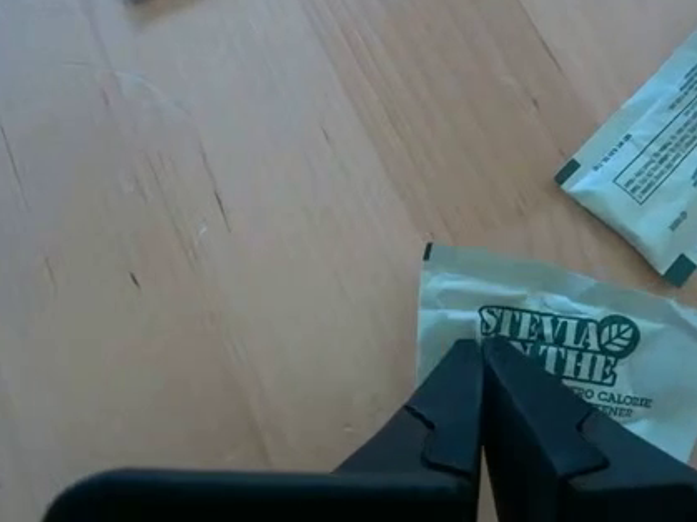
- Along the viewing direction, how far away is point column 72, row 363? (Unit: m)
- 0.121 m
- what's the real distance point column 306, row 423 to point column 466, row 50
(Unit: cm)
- 8.9 cm
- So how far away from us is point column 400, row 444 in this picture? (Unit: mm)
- 63 mm
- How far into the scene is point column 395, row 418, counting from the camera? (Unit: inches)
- 2.8 in
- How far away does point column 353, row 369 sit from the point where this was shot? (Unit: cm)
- 11.2 cm
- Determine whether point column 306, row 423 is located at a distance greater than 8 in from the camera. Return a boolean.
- false
